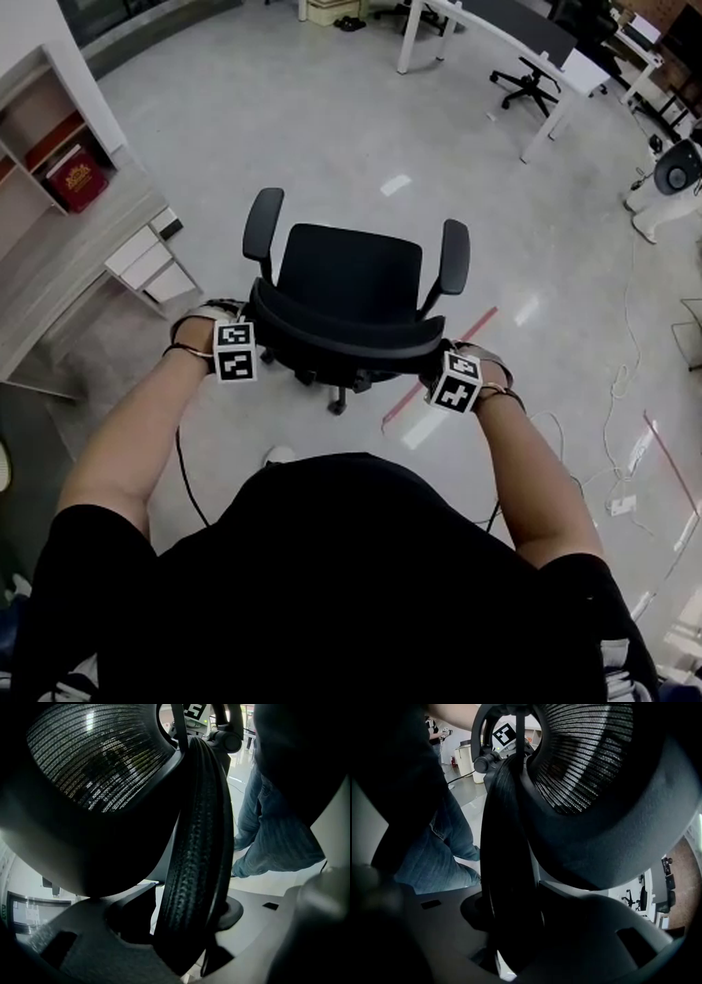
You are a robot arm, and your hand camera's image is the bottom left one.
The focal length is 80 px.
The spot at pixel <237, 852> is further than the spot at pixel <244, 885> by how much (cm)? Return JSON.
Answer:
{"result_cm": 18.4}
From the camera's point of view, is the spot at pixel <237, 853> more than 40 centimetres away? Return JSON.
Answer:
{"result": true}
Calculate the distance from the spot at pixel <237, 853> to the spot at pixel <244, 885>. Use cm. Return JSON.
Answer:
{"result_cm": 38.9}
